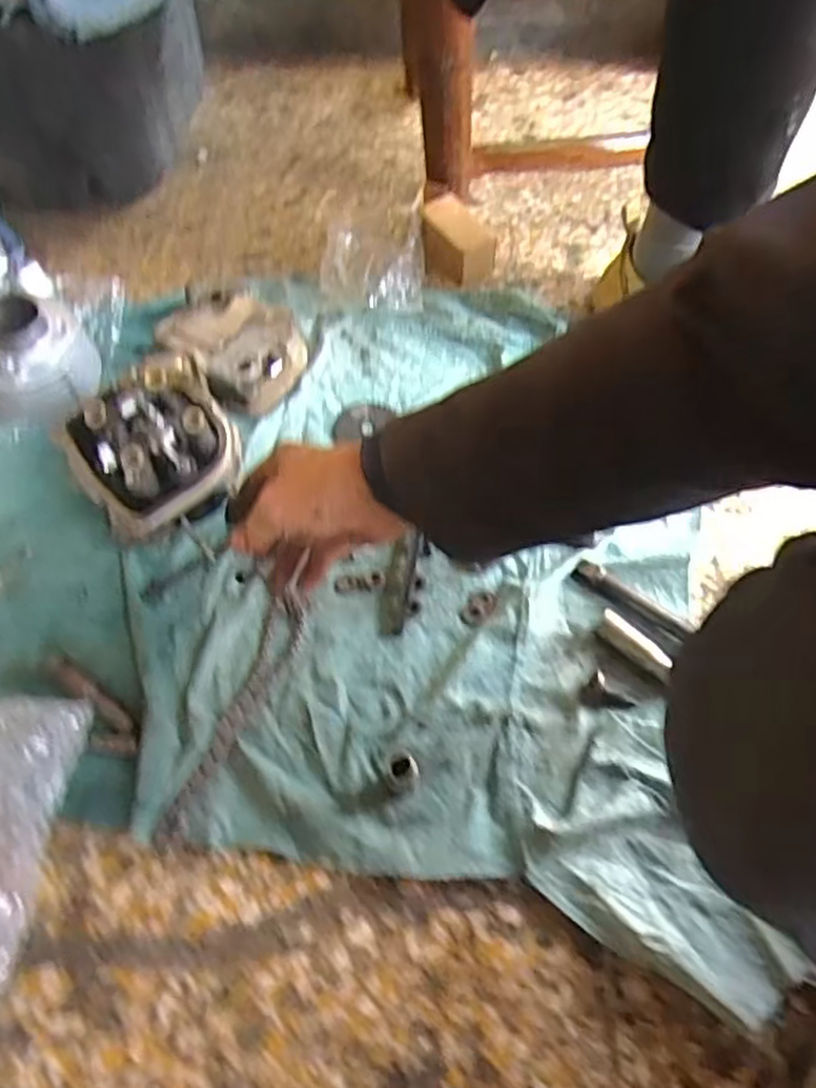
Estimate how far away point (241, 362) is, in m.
0.667
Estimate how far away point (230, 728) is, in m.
0.544
